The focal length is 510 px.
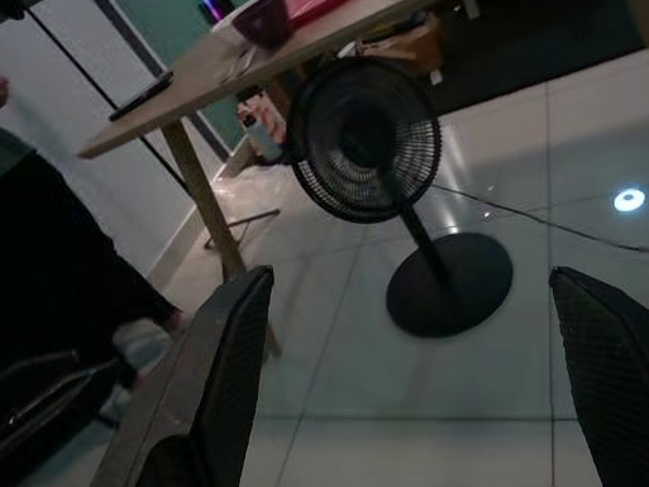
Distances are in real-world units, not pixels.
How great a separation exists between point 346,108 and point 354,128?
4.3 cm

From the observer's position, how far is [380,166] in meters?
0.990

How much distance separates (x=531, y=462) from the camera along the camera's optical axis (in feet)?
2.858

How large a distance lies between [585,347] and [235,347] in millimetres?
62

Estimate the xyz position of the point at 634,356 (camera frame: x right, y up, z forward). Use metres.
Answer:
(0.047, -0.017, 0.076)

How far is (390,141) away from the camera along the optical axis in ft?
3.169

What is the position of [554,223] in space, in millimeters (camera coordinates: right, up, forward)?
(562, 50, 1229)

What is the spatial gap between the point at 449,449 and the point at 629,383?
0.976 metres

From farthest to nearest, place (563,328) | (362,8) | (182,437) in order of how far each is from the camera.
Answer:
(362,8), (563,328), (182,437)

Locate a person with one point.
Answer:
(0,237)

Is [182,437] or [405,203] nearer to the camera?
[182,437]

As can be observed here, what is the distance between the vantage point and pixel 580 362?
0.313 ft

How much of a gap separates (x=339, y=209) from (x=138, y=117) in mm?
414

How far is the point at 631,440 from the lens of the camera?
7.7 cm

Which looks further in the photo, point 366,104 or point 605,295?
point 366,104

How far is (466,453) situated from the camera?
37.14 inches

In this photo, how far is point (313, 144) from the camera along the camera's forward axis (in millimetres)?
993

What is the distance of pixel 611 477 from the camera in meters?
0.082
